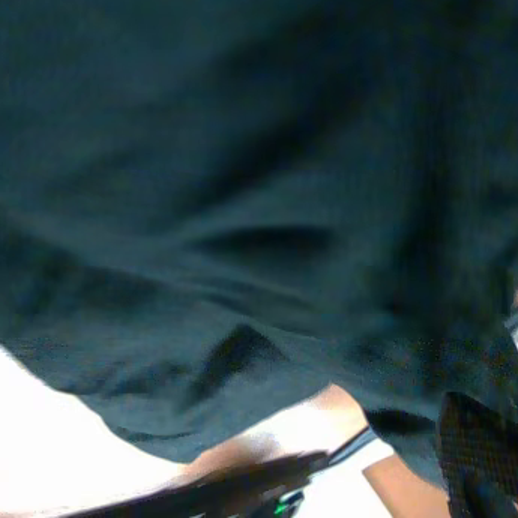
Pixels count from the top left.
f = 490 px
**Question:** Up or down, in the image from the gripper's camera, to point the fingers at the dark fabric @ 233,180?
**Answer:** Up.

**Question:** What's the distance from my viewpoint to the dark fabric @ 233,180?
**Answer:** Roughly 12.5 centimetres.

